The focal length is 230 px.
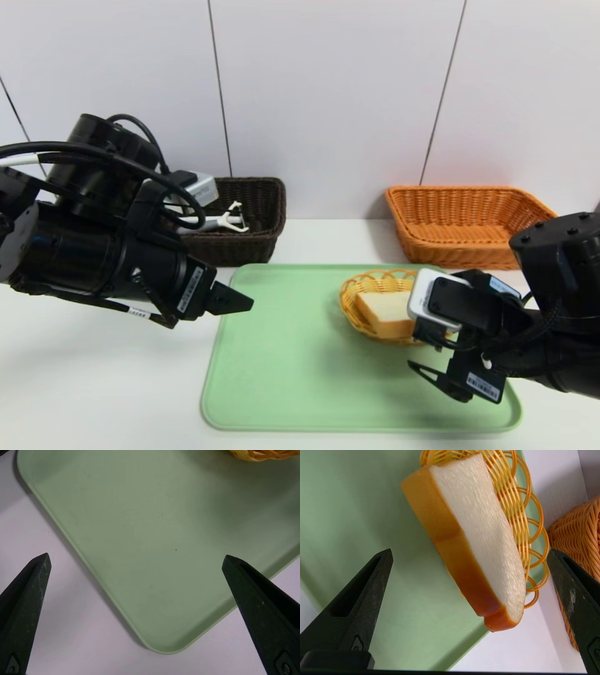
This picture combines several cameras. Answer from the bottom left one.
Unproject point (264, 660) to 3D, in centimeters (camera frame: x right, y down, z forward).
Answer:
(4.5, 3.9, 9.7)

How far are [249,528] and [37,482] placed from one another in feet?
0.775

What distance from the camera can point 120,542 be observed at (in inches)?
9.59

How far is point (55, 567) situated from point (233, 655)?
0.216m

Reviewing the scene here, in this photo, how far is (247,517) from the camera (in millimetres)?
278

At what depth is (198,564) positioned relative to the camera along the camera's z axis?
26.1 cm

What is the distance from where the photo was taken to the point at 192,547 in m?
0.261

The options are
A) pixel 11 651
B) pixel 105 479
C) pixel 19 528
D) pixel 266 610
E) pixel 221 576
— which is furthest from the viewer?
pixel 221 576

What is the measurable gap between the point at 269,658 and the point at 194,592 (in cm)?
16.5

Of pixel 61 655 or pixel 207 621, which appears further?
pixel 207 621

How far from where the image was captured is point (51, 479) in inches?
9.11

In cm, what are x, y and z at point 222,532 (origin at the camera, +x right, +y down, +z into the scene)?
(7.9, -3.4, 27.0)

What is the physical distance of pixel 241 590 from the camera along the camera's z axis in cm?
11.1

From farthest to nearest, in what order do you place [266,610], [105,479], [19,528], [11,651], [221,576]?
1. [221,576]
2. [105,479]
3. [19,528]
4. [266,610]
5. [11,651]

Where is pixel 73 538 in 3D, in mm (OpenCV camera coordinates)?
(-80, -25, 233)

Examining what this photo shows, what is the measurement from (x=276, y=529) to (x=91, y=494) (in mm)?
212

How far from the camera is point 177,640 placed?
0.250 meters

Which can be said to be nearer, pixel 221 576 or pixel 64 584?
pixel 64 584

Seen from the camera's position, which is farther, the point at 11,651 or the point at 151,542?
the point at 151,542

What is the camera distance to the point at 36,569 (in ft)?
0.325

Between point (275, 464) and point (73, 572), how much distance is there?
261 millimetres

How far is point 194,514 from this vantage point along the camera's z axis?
264 millimetres

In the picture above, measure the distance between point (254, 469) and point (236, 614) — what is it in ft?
0.545
